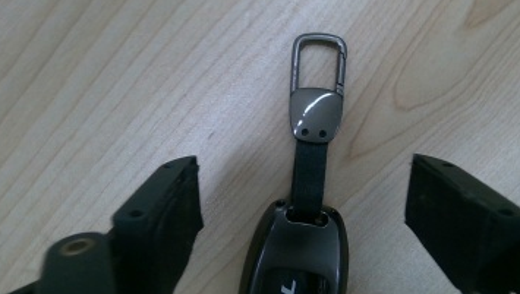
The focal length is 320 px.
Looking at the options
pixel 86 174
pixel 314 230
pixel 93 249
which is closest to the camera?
pixel 93 249

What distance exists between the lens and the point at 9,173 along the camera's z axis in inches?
5.52

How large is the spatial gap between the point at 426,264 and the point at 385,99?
7.3 cm

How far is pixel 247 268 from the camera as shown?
0.405 ft

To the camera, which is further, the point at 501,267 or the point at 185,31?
the point at 185,31

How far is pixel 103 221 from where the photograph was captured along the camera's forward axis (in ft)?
0.457

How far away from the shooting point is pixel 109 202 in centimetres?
13.9

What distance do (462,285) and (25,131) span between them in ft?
0.548

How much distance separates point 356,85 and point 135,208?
0.320 ft

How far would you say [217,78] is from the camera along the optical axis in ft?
0.435

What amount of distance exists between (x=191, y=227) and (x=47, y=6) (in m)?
0.113

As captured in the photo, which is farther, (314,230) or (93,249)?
(314,230)

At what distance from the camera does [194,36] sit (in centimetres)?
13.2

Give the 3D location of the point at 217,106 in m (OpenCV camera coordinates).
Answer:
(-0.017, -0.017, 0.133)

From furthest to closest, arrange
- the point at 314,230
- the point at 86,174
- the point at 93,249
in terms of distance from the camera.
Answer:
the point at 86,174 > the point at 314,230 > the point at 93,249

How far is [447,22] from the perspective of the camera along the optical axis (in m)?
0.126

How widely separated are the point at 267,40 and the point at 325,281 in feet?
0.321

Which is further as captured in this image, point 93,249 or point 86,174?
point 86,174

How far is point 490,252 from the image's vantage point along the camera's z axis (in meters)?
0.066

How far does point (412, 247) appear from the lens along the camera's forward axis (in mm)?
132

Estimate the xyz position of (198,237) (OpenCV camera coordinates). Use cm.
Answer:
(-2.7, 3.9, 13.8)

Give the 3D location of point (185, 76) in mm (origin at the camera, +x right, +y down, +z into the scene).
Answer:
(-31, -29, 133)

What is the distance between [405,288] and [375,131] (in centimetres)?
7.0
